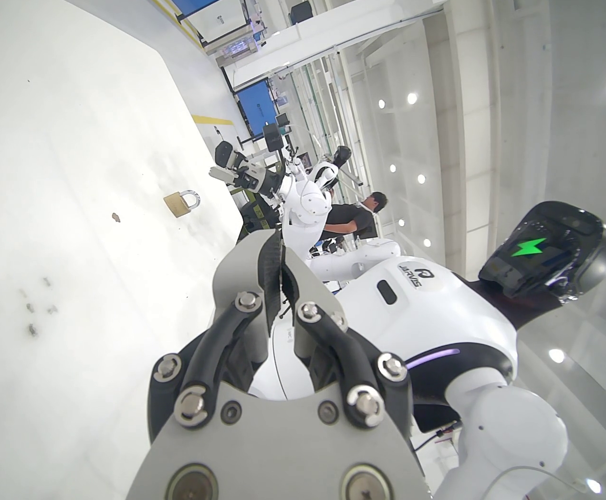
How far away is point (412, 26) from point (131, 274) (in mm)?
5432

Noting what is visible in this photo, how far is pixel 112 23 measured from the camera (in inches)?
59.34

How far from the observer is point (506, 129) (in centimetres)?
323.3

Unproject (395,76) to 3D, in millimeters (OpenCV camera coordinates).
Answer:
(1813, -3400, 4442)

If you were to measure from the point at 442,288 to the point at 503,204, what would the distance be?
4.53 metres

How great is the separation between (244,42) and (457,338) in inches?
230.34

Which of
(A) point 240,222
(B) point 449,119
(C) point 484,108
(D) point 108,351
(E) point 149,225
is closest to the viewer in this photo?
(D) point 108,351

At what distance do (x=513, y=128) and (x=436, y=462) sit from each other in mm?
4811

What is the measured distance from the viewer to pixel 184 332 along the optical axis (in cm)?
35.5

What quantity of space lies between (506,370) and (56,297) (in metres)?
0.60

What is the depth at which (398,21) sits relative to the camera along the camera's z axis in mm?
3589

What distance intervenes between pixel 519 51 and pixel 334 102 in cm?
350.8

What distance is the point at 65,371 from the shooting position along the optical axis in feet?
0.57

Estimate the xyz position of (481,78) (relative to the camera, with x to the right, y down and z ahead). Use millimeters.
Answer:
(2543, -2436, 3175)

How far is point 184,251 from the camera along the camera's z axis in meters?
0.43

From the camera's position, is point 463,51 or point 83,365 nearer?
point 83,365

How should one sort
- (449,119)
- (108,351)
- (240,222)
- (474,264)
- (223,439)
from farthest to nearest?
1. (474,264)
2. (449,119)
3. (240,222)
4. (108,351)
5. (223,439)

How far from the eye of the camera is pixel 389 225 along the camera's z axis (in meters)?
6.06

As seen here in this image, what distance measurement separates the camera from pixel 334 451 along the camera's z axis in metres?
0.05

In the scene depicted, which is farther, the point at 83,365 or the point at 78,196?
the point at 78,196

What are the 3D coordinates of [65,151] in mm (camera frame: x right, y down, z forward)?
(-291, -121, 243)

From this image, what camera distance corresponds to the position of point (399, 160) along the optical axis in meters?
5.29

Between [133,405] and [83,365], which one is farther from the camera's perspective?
[133,405]
